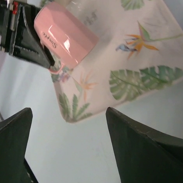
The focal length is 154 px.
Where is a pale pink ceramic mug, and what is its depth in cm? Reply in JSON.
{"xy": [67, 34], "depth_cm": 26.3}
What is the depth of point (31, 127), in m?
0.521
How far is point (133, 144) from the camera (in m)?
0.087
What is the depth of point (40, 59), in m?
0.313
